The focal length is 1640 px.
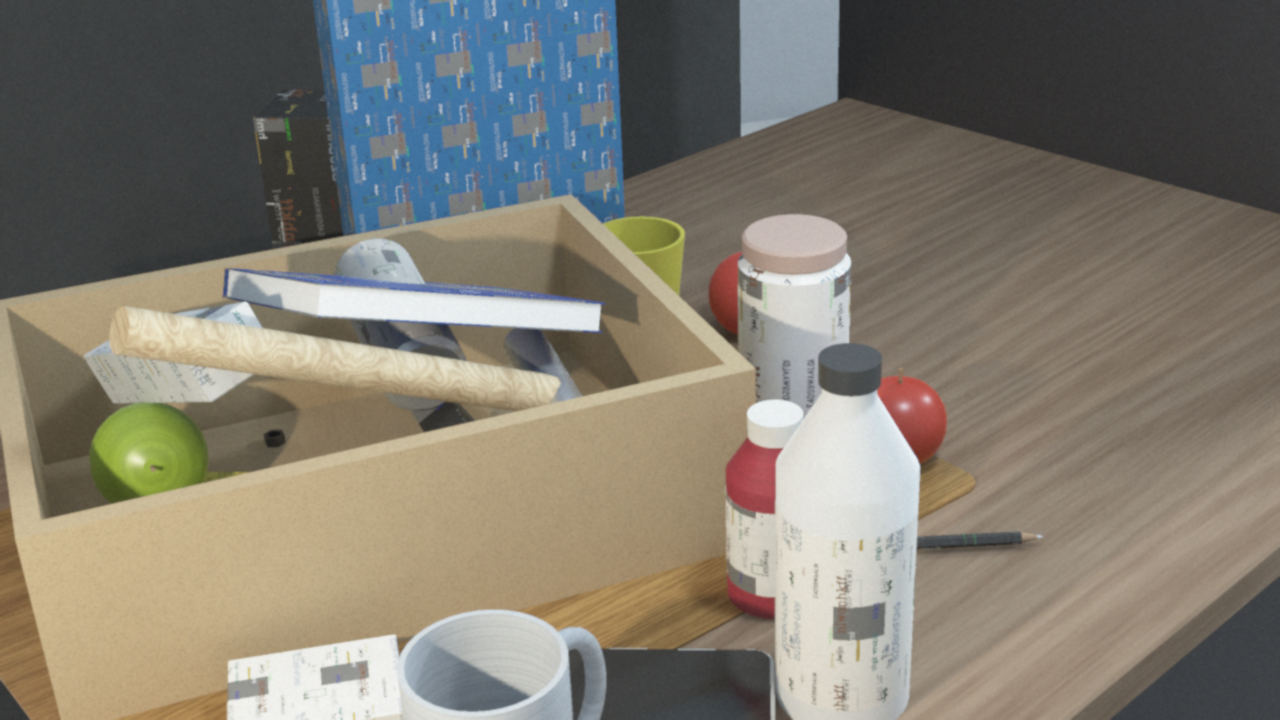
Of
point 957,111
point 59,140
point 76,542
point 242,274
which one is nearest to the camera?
point 76,542

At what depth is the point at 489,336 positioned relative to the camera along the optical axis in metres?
1.18

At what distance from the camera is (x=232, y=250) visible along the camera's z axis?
4.803 ft

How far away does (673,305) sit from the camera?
3.297 feet

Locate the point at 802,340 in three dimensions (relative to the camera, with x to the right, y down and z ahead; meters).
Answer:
(0.104, -0.012, 1.050)

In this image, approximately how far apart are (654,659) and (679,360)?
0.20 meters

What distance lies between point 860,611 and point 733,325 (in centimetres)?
44.2

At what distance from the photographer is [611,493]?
92.4cm

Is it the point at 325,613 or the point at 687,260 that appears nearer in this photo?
the point at 325,613

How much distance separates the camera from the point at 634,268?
105.6cm

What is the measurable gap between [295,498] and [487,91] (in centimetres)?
38.9

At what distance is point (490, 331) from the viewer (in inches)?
46.52

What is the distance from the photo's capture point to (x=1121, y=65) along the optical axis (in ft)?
4.82

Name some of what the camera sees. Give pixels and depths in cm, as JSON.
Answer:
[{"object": "hammer", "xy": [348, 360], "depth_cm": 89.9}, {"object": "book", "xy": [409, 301], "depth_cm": 92.4}]

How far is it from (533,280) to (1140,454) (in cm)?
43.4

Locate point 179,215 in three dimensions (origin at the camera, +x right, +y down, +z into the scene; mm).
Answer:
(-398, -125, 1416)

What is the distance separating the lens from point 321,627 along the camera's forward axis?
34.92 inches

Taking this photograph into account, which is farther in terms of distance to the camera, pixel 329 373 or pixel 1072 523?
pixel 1072 523
